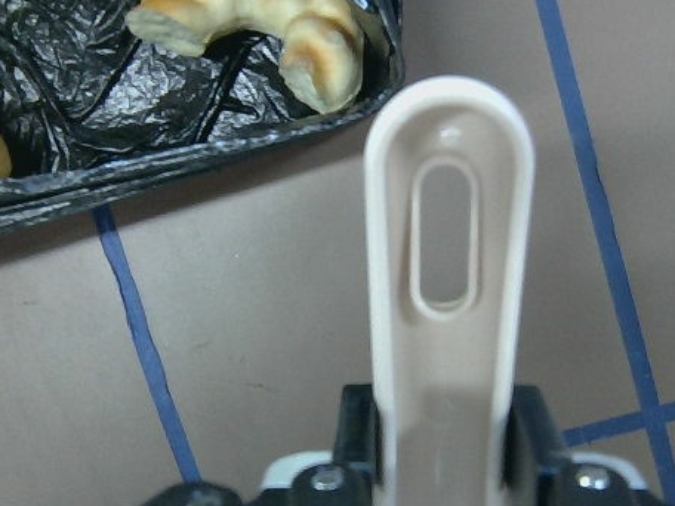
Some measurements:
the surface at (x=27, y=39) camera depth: 13.8 inches
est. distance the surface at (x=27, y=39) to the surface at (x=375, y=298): 11.3 inches
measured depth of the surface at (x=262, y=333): 13.5 inches
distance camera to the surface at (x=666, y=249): 12.5 inches
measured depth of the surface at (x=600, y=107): 12.6 inches
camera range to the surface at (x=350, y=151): 13.3 inches
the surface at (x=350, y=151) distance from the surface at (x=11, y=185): 5.9 inches
